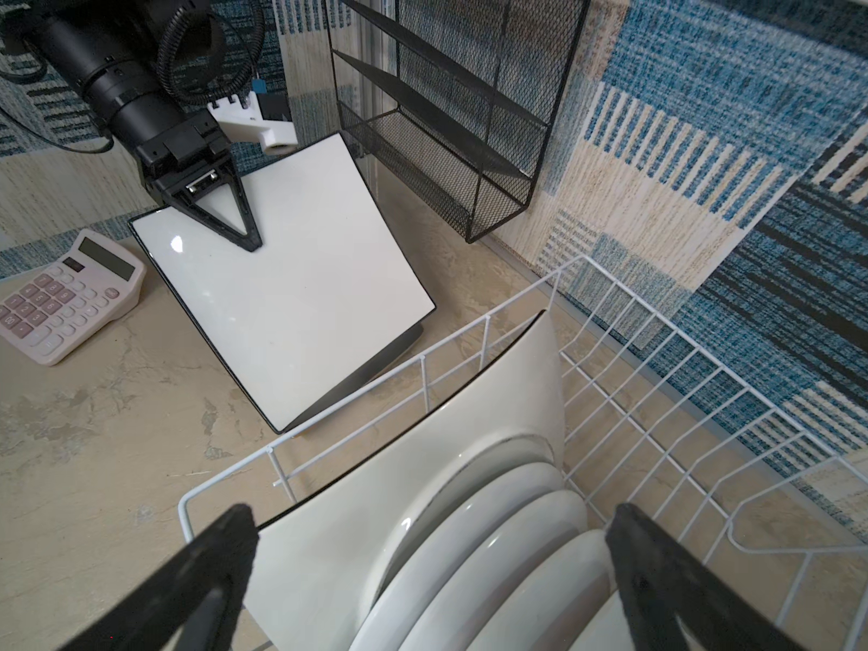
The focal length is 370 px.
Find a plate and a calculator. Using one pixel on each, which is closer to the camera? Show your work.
Plate: at (549, 521), depth ≈ 21.1 cm
Calculator: at (83, 290), depth ≈ 44.4 cm
Comparison: 21.1 < 44.4
Answer: plate
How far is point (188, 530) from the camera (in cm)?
23.5
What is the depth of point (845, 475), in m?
0.401
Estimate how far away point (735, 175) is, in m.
0.365
